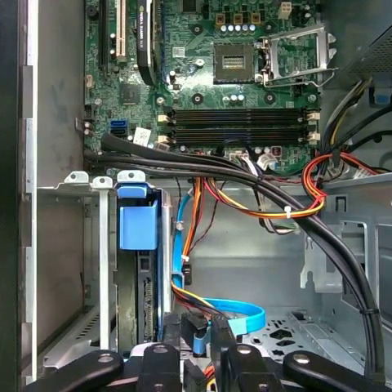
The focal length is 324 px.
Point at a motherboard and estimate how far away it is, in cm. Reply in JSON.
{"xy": [241, 74], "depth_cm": 33.8}
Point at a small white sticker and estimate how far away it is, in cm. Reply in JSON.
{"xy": [141, 133], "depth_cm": 27.3}
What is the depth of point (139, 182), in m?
0.20
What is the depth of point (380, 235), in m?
0.23
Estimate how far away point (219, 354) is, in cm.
12.2
